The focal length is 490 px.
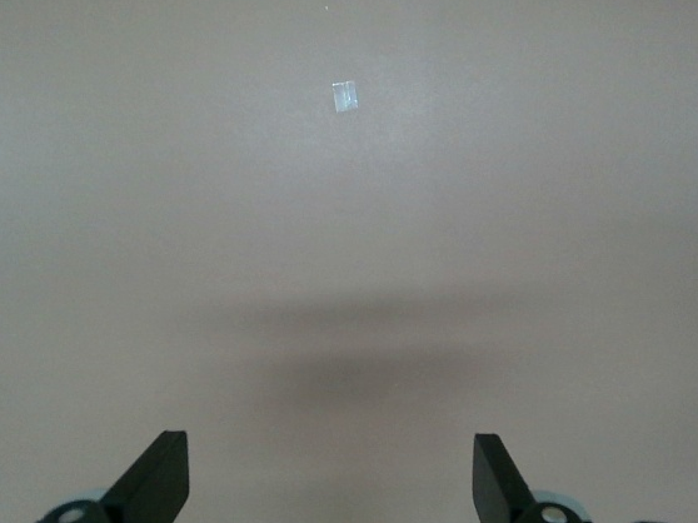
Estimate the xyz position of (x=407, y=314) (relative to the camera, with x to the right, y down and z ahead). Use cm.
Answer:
(6.6, 6.0, 54.9)

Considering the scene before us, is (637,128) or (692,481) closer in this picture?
(637,128)

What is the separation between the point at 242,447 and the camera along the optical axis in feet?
1.913

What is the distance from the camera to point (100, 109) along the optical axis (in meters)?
0.530

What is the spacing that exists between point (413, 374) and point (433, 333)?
54 mm

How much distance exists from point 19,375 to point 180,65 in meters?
0.410

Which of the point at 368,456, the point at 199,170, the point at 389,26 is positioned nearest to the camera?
the point at 389,26

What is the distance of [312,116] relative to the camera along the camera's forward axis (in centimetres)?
52.1

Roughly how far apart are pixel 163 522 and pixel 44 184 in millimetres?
527

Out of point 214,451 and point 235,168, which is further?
point 214,451

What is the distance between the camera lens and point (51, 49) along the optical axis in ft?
1.714

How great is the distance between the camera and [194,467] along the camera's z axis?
59.0cm

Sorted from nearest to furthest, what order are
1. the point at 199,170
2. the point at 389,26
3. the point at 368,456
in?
the point at 389,26 → the point at 199,170 → the point at 368,456

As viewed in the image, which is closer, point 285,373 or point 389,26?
point 389,26

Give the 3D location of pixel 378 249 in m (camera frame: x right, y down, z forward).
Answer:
(0.033, -0.013, 0.540)

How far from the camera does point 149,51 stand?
518 mm

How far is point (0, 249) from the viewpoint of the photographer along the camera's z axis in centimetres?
56.0

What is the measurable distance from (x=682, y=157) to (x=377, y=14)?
36.0cm

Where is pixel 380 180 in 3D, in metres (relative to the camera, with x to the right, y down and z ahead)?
(0.035, -0.088, 0.528)

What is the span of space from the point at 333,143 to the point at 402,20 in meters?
0.144

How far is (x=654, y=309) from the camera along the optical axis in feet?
1.756

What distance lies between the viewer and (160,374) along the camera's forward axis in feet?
1.880

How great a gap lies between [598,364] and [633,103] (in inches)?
11.46
